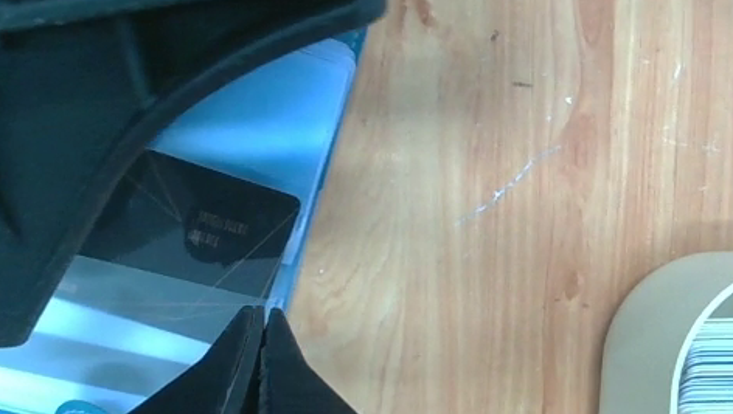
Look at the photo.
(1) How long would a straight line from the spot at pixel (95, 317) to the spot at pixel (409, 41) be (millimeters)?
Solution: Estimated: 132mm.
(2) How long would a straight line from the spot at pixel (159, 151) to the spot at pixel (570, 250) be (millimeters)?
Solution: Estimated: 142mm.
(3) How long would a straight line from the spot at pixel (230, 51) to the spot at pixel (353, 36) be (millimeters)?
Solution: Estimated: 117mm.
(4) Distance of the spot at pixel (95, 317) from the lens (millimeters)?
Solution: Looks like 192mm.
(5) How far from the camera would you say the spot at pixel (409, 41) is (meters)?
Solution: Roughly 0.222m from the viewpoint.
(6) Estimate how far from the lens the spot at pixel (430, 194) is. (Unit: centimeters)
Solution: About 22.6cm.
